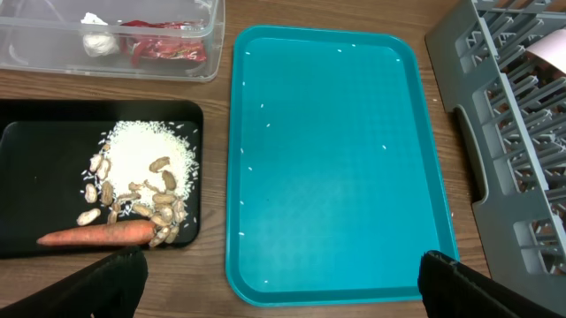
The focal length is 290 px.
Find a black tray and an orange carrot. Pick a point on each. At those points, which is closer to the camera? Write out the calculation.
Black tray: pixel (40, 168), depth ~ 35.5 cm
Orange carrot: pixel (97, 234), depth ~ 31.8 cm
Compare the depths: 31.8 < 35.5
Closer: orange carrot
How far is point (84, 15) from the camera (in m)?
0.429
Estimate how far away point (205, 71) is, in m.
0.416
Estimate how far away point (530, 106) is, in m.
0.459
